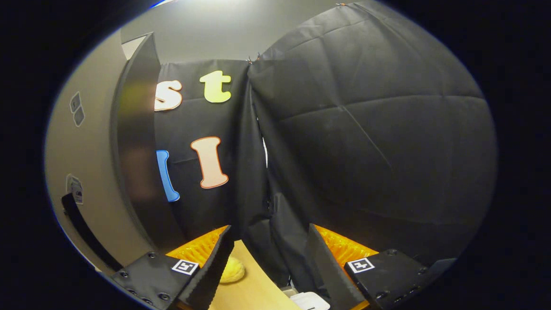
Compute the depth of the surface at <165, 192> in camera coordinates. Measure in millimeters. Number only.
457
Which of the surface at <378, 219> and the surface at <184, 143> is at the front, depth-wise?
surface at <378, 219>
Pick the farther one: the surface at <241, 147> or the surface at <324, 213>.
surface at <241, 147>
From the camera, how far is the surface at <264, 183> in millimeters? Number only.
866
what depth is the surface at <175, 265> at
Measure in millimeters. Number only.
52
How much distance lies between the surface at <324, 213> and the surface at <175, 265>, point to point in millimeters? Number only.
607
